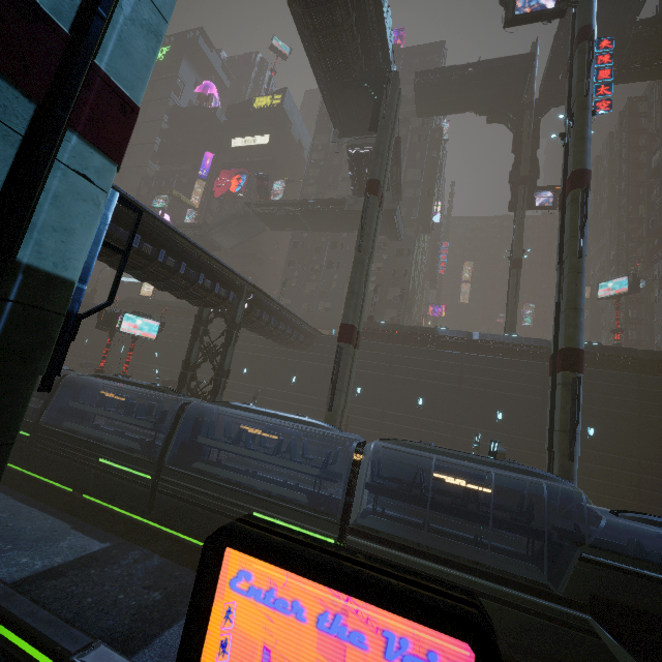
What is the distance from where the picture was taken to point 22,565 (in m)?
11.0

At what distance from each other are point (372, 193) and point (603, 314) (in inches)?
2324

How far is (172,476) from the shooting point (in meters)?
13.8

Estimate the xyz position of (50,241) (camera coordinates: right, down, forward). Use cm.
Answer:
(-386, -123, 455)

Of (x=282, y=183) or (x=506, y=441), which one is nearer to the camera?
(x=506, y=441)

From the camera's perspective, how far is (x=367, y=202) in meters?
19.3

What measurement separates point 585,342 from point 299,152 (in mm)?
58295

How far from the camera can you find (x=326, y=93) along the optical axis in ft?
85.6

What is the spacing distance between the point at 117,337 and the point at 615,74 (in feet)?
198

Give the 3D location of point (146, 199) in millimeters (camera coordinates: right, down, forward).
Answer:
(-33538, -23956, 60125)

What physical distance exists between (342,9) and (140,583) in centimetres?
2944

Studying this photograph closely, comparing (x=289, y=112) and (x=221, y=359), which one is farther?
(x=289, y=112)

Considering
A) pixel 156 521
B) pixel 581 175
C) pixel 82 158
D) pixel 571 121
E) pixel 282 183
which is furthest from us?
pixel 282 183

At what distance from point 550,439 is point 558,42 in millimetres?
37001

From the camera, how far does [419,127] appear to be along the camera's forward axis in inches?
1903

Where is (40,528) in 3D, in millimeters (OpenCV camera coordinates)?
(-11745, 7976, 13398)

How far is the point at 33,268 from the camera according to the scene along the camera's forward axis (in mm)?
4410

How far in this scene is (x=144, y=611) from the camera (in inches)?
392

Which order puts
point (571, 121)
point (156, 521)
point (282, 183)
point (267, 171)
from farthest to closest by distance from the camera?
point (282, 183) → point (267, 171) → point (571, 121) → point (156, 521)

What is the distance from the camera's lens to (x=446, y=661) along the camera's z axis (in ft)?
33.8

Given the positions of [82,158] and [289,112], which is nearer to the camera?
[82,158]

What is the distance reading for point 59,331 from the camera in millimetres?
4918

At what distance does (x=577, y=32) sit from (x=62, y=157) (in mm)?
26323
